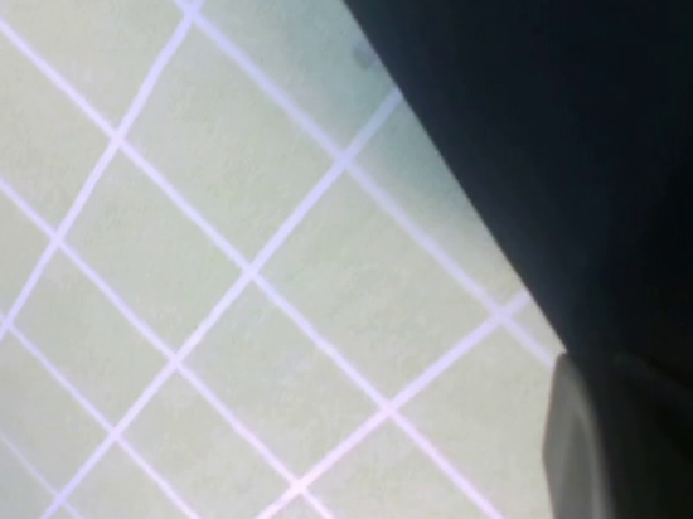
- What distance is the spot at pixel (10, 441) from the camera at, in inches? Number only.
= 9.8
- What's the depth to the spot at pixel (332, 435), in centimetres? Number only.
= 19.3
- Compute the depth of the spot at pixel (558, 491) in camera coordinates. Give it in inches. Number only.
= 4.5
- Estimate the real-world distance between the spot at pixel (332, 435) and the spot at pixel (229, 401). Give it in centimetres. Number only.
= 3.0
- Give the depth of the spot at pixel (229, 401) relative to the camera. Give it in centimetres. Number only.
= 20.4
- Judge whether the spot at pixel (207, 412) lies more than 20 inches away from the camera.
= nope
